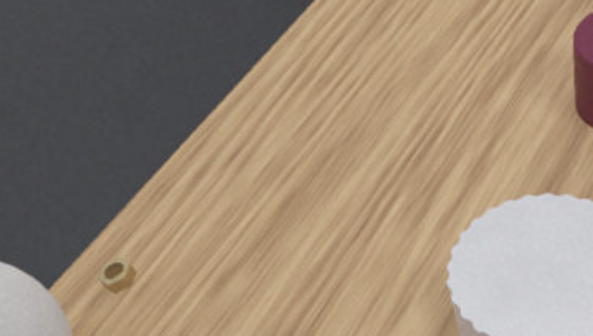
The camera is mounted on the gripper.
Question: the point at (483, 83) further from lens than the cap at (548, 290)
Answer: Yep

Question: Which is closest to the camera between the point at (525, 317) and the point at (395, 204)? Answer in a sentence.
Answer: In the depth comparison of the point at (525, 317) and the point at (395, 204), the closer one is the point at (525, 317).

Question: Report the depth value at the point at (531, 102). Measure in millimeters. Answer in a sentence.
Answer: The estimated depth of the point at (531, 102) from the camera is 255 mm.

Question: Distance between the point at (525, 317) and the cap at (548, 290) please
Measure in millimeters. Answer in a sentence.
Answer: A string stretched from the point at (525, 317) to the cap at (548, 290) would measure 10 mm.

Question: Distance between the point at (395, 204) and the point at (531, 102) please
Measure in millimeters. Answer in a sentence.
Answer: The vector from the point at (395, 204) to the point at (531, 102) has a length of 60 mm.

